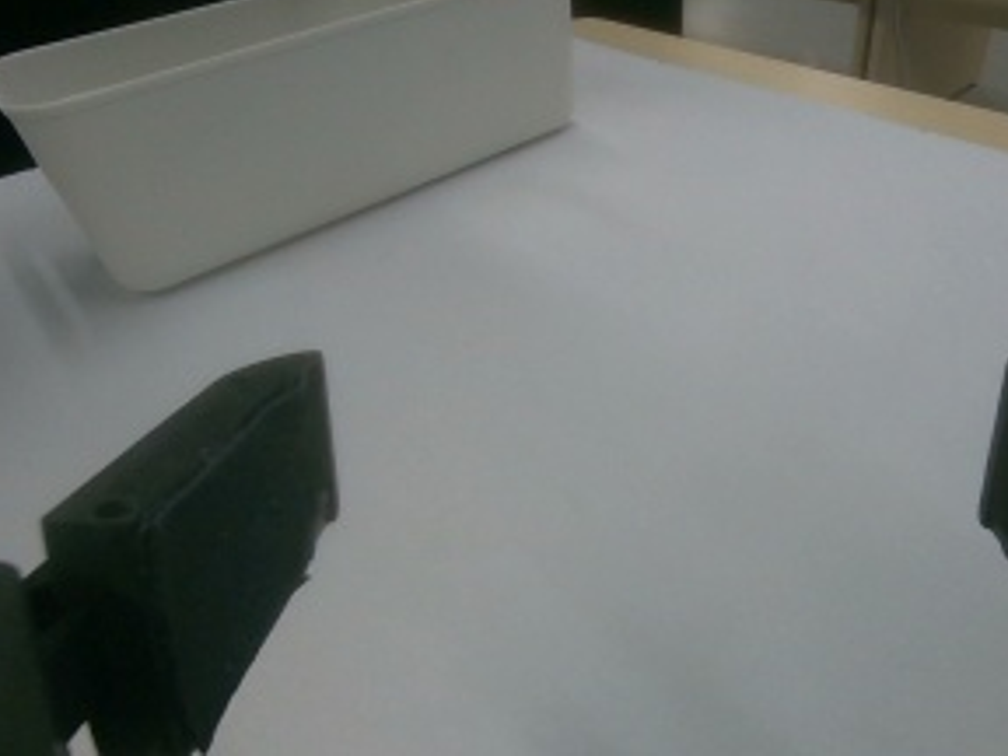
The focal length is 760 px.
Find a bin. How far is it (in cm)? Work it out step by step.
Pixel: (302, 110)
Edges: (54, 182), (567, 18)
Size in the image = √((567 - 54)² + (182 - 18)²) = 539 px
Real size ≈ 25.7 cm
Depth = focal length · real size / size in the image = 760 · 25.7 / 539 = 36.2 cm
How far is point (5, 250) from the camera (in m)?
0.398
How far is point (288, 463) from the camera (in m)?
0.078
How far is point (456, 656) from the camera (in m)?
0.200
